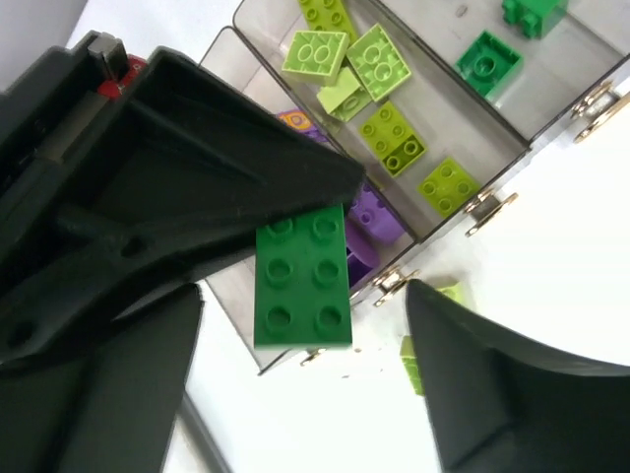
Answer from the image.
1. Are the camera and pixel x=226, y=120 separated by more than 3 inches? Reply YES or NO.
YES
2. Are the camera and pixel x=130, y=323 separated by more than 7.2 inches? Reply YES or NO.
NO
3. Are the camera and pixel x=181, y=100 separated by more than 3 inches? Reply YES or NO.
YES
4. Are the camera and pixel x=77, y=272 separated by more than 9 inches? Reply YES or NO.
NO
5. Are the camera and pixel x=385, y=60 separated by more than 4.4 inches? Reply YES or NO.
YES
